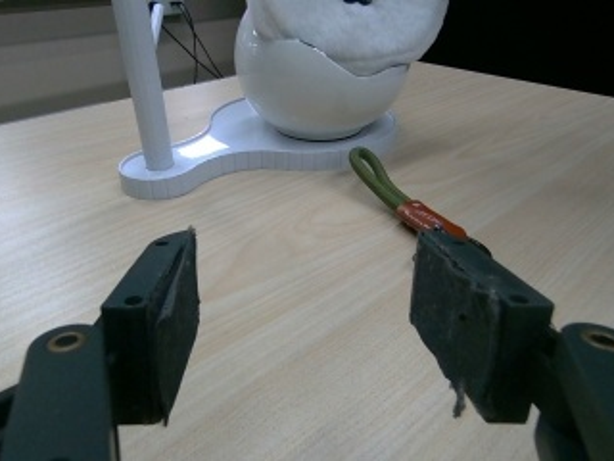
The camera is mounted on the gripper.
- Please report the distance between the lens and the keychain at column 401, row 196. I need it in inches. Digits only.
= 10.3
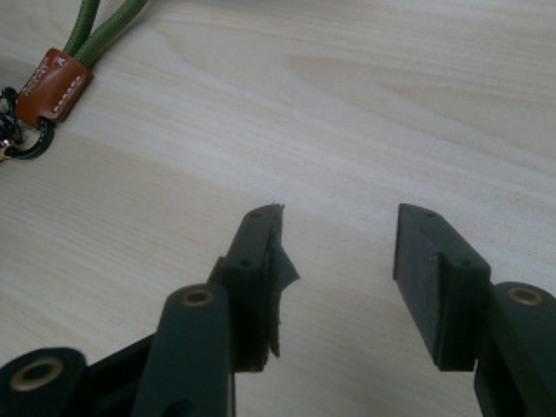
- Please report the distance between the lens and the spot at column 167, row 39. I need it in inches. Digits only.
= 7.6
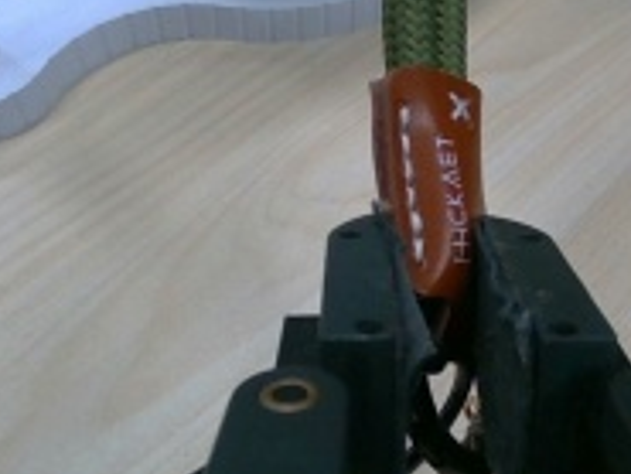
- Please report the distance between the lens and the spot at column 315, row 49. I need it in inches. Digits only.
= 10.6
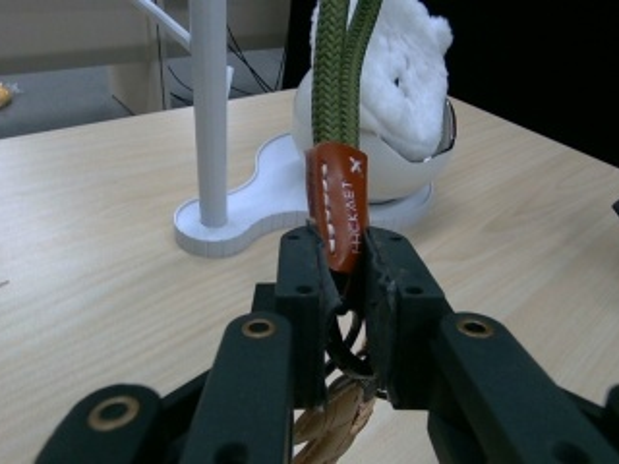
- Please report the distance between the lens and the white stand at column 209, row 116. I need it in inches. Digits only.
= 9.9
